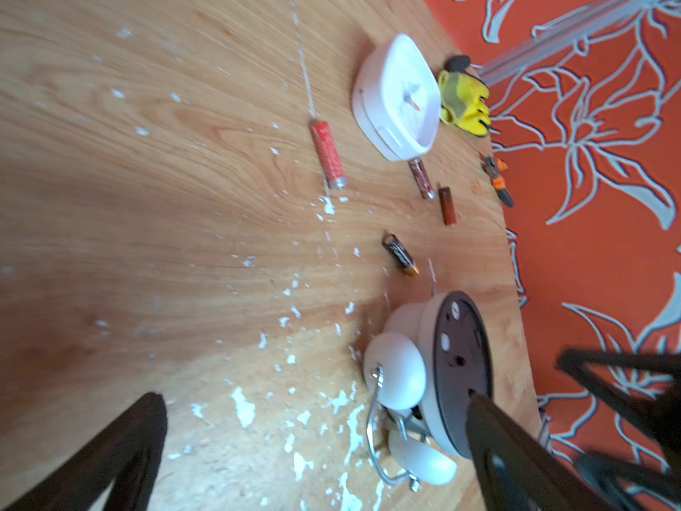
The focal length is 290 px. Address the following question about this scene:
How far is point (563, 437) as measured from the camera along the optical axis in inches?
24.42

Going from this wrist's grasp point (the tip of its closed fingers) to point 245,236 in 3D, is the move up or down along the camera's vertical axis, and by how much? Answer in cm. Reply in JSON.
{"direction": "up", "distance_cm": 5.9}

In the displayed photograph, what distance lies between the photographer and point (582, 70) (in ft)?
2.013

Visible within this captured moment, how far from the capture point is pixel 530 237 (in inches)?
26.12

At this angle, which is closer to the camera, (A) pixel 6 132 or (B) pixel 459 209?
(A) pixel 6 132

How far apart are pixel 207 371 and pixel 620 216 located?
29.25 inches

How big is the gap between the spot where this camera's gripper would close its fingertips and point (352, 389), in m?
0.130

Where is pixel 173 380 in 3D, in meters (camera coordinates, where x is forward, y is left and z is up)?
(0.130, 0.078, -0.054)

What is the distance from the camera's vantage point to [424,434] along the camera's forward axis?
0.726 ft

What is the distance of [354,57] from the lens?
0.938ft

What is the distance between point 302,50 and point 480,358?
0.944ft

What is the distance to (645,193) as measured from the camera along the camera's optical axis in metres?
0.552

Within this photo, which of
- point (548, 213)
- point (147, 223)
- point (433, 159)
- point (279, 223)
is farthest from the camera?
point (548, 213)

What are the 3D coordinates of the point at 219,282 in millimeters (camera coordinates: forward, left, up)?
(152, 66, -13)

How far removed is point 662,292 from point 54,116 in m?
0.808

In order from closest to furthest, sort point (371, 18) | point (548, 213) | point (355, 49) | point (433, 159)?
point (355, 49)
point (371, 18)
point (433, 159)
point (548, 213)

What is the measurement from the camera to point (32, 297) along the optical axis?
9.9cm

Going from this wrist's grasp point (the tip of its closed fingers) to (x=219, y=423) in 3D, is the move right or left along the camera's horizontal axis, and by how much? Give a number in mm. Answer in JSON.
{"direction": "left", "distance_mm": 56}

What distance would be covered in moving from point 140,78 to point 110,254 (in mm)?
85

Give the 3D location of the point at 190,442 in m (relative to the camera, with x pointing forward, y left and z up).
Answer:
(0.132, 0.070, -0.081)

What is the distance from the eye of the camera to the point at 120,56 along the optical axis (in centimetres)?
13.0

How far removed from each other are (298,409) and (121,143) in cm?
16.6

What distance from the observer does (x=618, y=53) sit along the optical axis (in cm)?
57.9

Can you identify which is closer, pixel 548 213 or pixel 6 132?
pixel 6 132

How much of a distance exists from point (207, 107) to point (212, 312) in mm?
110

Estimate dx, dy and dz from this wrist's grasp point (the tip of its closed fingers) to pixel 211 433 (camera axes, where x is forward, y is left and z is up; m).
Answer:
(0.043, 0.058, -0.034)

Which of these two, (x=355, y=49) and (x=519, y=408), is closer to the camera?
(x=355, y=49)
